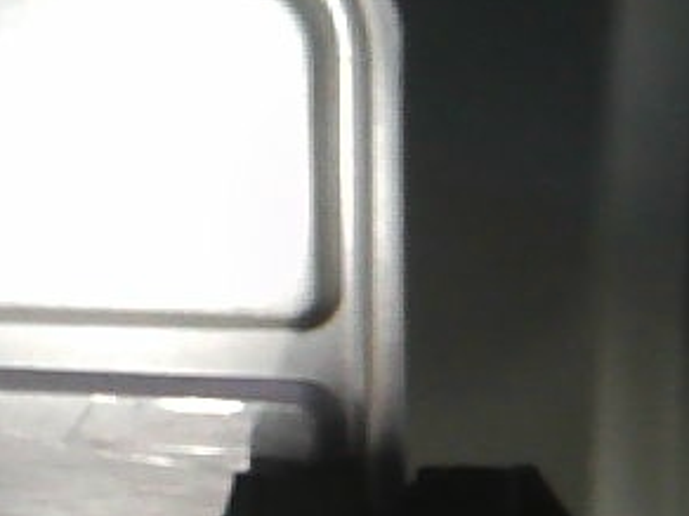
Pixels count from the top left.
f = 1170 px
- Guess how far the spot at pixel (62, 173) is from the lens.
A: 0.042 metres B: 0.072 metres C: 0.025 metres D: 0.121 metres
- D
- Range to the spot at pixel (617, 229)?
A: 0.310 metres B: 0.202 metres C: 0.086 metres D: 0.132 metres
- B
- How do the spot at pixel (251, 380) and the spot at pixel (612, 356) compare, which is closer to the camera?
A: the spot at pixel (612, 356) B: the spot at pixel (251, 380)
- B
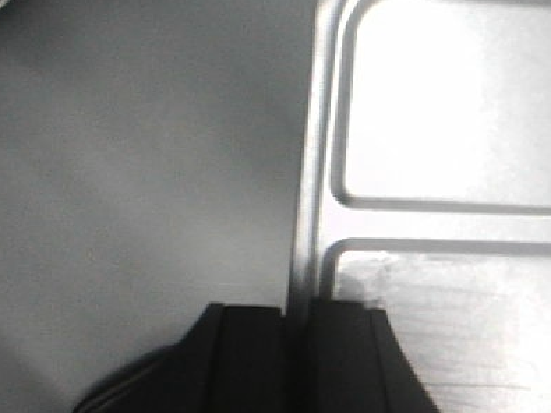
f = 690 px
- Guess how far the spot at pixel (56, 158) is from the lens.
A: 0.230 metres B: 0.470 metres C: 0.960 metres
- C
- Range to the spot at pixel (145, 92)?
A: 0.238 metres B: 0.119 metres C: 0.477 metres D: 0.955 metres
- D
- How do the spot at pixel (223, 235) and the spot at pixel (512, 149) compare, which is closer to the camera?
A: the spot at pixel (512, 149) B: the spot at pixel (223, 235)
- A
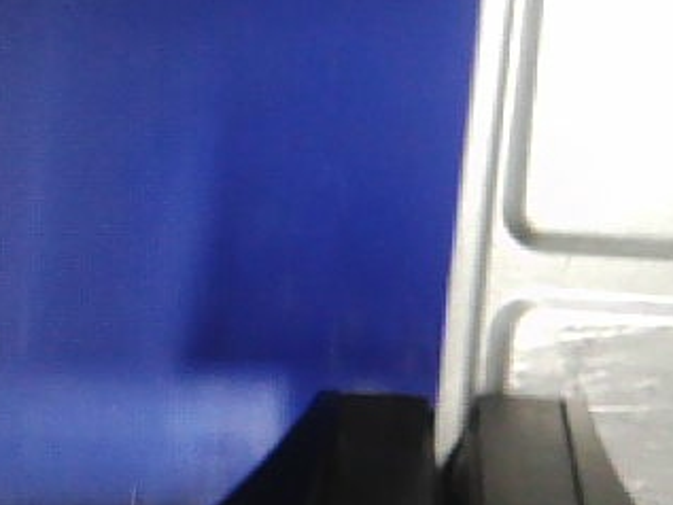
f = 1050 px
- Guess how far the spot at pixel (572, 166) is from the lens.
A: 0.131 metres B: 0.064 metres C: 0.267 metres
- A
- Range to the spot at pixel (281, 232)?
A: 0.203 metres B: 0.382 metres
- B
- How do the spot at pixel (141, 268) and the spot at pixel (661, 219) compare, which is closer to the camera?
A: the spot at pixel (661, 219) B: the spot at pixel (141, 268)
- A
